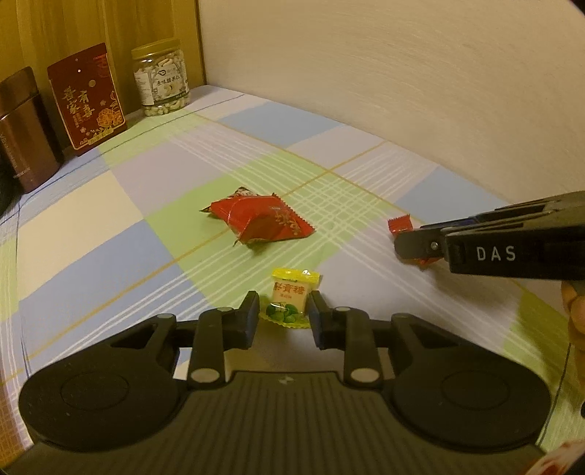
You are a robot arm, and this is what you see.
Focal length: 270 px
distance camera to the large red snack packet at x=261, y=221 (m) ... 0.19
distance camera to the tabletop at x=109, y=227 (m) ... 0.23
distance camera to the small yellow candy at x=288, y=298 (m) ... 0.16
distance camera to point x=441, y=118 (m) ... 0.27
